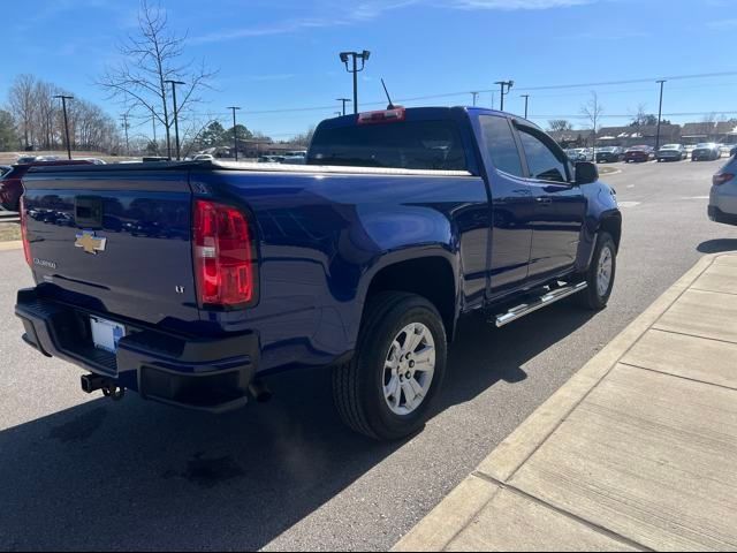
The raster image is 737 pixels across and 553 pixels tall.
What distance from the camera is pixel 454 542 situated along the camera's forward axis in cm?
242

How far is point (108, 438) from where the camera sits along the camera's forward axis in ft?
11.4

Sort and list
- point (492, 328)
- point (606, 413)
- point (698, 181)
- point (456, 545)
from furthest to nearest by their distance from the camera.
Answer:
point (698, 181) > point (492, 328) > point (606, 413) > point (456, 545)

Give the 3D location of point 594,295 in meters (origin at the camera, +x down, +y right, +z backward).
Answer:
(0.20, 2.37, -6.05)

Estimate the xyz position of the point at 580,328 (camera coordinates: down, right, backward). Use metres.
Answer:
(0.51, 2.05, -5.59)

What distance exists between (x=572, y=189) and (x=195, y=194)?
3.98 metres

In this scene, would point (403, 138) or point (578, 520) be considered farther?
point (403, 138)

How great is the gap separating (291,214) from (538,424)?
1.98 meters

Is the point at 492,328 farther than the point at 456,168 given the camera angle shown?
Yes

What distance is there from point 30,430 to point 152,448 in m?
0.86

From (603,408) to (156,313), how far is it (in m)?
2.76

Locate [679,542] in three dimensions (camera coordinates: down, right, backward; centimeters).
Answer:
(112, 131, -243)

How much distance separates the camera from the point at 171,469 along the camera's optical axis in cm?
312

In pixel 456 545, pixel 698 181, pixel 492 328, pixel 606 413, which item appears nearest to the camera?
pixel 456 545

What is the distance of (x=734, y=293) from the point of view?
6684 mm

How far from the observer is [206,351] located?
7.87 ft

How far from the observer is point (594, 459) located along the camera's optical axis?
3.08m

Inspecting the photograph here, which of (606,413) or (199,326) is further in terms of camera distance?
(606,413)

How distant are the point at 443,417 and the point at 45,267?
8.48 feet

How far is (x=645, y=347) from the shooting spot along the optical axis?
4832 mm

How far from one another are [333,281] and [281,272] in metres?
0.31

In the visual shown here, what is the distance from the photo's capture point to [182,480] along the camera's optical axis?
118 inches

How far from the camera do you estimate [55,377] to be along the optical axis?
14.5 ft
